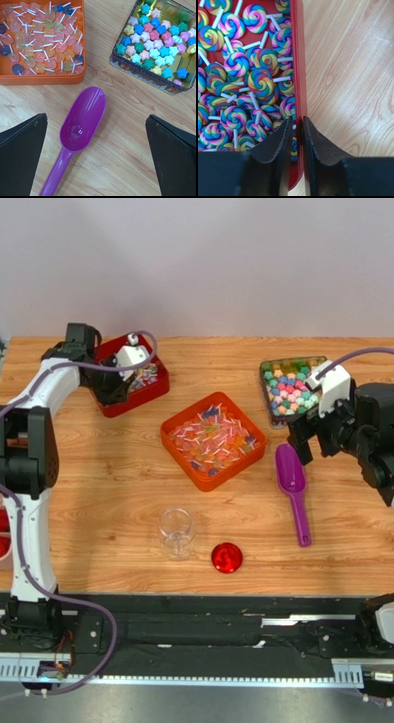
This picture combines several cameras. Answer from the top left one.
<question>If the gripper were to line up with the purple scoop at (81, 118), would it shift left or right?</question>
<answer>Left.</answer>
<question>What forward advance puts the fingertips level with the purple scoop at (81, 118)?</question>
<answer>About 96 mm.</answer>
